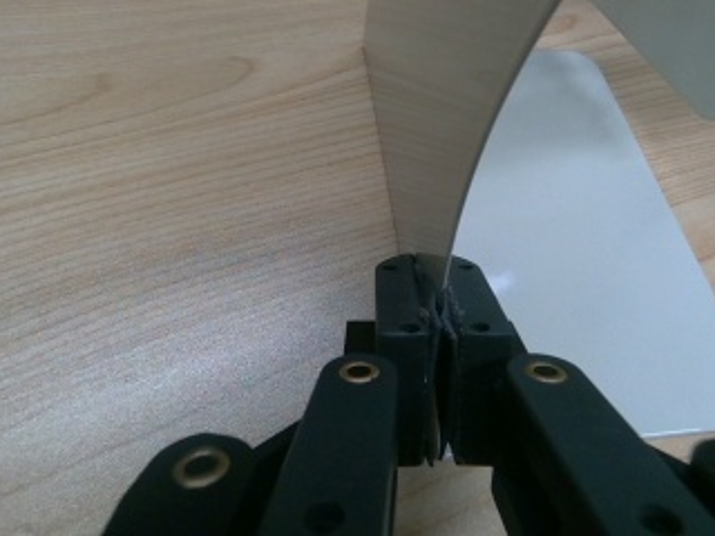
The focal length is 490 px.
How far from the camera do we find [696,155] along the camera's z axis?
0.519ft

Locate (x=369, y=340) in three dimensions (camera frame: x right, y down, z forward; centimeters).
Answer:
(0.2, 1.3, 8.7)

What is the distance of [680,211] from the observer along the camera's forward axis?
144 mm

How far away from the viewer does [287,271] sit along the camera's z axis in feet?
0.386

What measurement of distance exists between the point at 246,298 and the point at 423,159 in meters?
0.051

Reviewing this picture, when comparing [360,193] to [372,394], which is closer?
[372,394]

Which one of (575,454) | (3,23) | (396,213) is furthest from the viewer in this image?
(3,23)

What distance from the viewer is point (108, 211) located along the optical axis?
121 millimetres

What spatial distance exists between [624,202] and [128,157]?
0.465 feet

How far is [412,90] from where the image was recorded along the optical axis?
0.326 ft

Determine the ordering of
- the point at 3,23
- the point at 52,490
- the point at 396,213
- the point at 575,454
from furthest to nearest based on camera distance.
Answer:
1. the point at 3,23
2. the point at 396,213
3. the point at 52,490
4. the point at 575,454

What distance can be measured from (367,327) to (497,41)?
52 mm

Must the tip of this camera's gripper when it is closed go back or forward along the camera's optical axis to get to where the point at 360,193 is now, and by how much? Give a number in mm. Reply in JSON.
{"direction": "forward", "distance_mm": 20}

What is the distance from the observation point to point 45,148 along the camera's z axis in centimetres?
12.9

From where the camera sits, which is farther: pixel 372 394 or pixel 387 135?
pixel 387 135

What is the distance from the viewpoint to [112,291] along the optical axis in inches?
4.34

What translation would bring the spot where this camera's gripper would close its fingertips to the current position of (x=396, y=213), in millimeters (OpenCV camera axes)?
(-4, -22, 15)

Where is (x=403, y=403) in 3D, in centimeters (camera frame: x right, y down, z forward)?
(0.7, 2.1, 7.7)

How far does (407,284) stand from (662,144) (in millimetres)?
124

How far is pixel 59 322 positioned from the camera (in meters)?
0.105

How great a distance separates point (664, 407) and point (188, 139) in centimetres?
13.9

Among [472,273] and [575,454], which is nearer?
[575,454]

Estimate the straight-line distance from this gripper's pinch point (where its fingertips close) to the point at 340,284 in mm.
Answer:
19

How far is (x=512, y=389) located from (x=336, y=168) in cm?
8.7

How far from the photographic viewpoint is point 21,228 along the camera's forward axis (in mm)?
116

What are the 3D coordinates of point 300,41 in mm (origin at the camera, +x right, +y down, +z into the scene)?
(-19, -77, 164)

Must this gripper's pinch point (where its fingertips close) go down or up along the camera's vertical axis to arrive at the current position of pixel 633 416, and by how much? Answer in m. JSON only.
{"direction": "down", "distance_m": 0.026}
